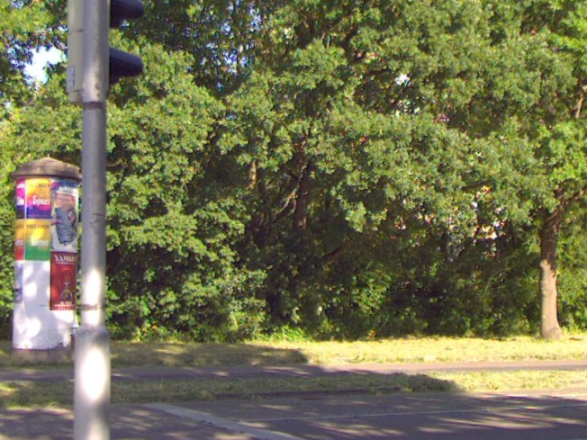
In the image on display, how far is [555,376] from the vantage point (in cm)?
1889

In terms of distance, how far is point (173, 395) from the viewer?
1447 centimetres

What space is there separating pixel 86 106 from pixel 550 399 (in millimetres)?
12013

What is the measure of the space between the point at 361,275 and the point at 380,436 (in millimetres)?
22764

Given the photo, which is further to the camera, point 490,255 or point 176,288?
point 490,255

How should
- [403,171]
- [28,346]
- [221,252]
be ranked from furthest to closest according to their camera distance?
1. [221,252]
2. [403,171]
3. [28,346]

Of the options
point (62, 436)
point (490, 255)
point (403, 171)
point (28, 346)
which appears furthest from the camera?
point (490, 255)

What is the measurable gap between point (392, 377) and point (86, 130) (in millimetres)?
13859

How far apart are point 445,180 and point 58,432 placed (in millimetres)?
13705

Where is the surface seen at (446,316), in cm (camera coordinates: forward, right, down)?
(3382, 563, 351)

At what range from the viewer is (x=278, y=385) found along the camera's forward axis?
1573 centimetres

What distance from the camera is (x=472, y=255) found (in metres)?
36.6

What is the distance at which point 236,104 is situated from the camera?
22.3m

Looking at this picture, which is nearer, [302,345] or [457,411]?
[457,411]

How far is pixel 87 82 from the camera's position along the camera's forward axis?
3877 mm

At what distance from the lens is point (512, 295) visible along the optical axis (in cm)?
3565

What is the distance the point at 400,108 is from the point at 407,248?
50.3ft

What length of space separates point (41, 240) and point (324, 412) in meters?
8.89

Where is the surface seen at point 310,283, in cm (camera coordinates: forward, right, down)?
(2647, 47, 185)

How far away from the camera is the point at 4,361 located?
17748mm

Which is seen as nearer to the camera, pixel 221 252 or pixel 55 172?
pixel 55 172

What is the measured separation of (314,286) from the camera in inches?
1041

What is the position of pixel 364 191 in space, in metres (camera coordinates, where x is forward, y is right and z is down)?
(21.70, 1.65, -0.64)
